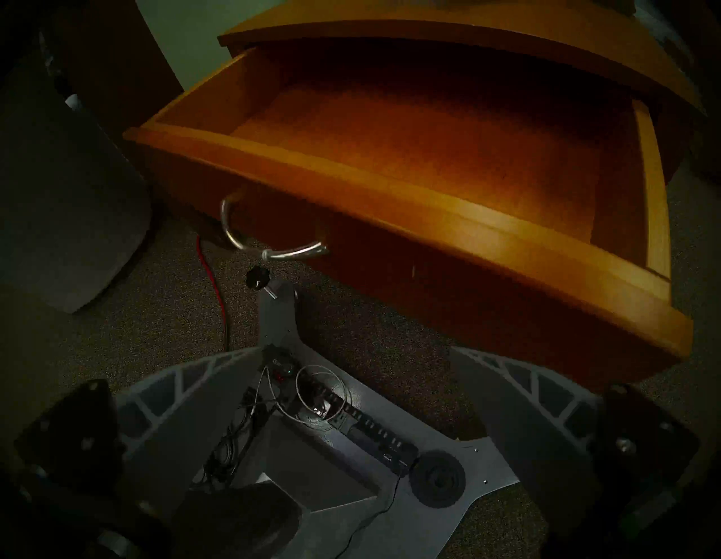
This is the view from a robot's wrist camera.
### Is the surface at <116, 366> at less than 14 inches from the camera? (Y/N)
N

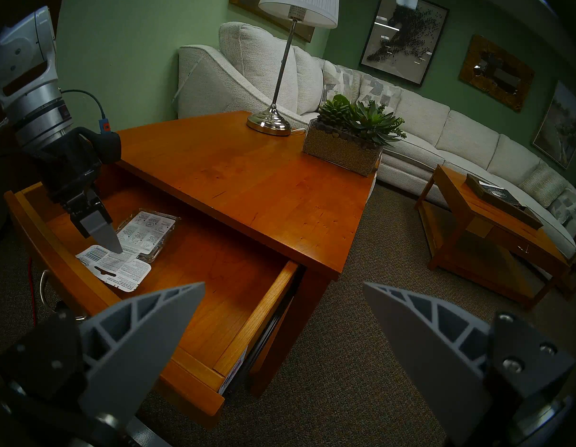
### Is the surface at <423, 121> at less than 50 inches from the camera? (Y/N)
N

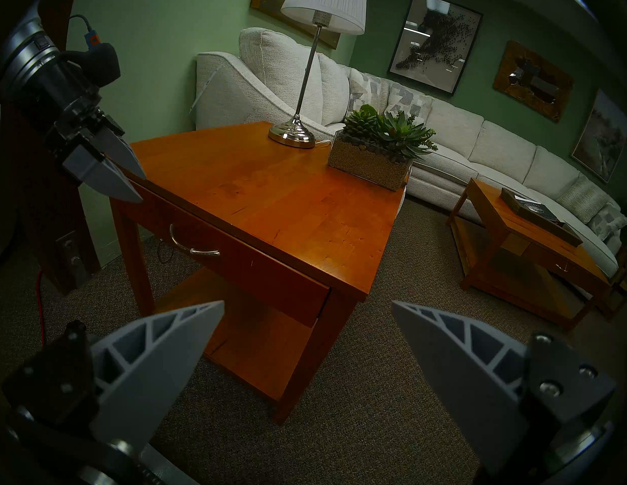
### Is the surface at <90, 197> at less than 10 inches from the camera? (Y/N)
N

